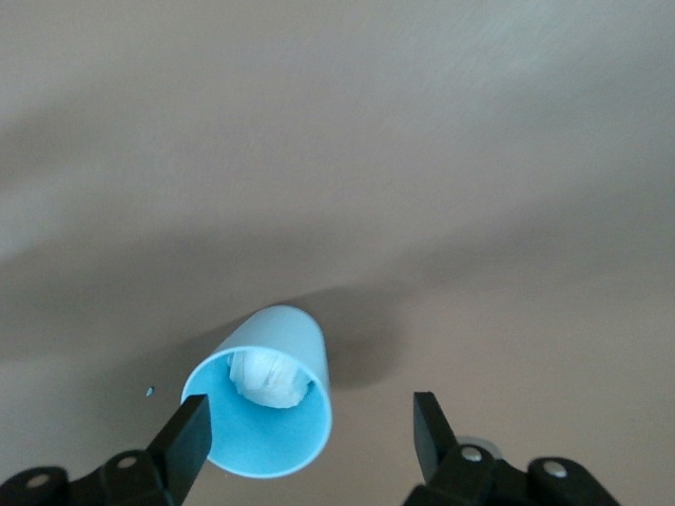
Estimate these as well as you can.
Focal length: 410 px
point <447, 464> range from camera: 105 millimeters
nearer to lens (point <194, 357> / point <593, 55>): point <593, 55>
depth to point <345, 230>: 261 millimeters
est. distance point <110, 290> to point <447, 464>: 251 millimeters
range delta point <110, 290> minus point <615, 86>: 39 millimeters
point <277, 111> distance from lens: 245 millimeters
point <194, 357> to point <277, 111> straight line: 176 millimeters
